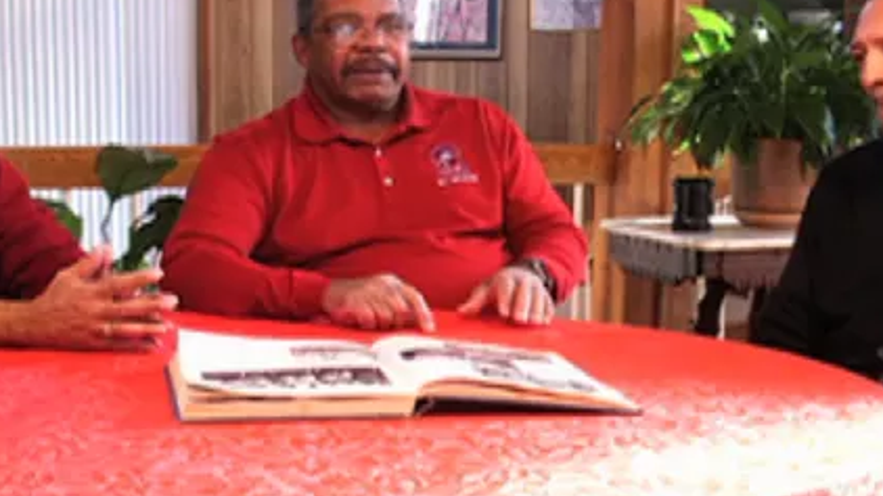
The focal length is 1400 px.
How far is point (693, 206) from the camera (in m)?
3.441
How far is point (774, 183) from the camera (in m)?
3.420
